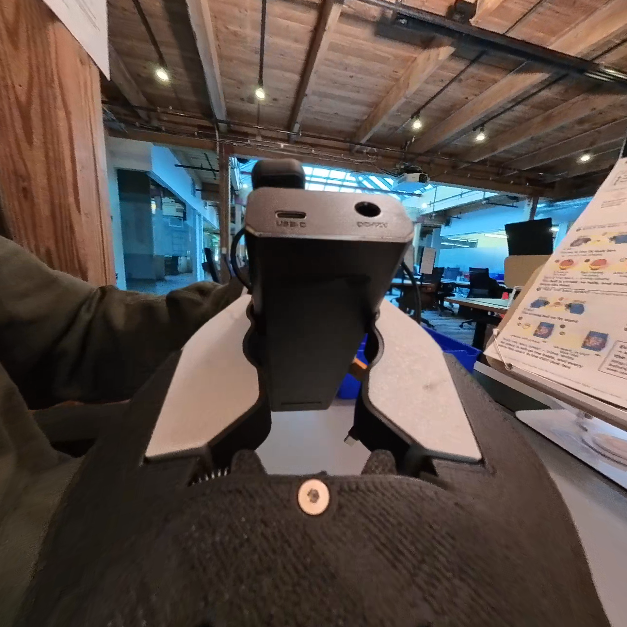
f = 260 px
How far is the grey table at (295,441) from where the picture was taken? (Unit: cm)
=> 37.7 centimetres
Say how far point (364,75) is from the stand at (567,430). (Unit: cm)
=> 461.0 centimetres
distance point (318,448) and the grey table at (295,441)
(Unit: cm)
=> 3.5 centimetres
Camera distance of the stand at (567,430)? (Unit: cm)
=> 43.8 centimetres
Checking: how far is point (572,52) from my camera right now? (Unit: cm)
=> 269.2 centimetres
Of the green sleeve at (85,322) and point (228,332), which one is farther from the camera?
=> the green sleeve at (85,322)
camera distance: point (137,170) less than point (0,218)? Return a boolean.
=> false
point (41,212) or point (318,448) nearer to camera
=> point (318,448)
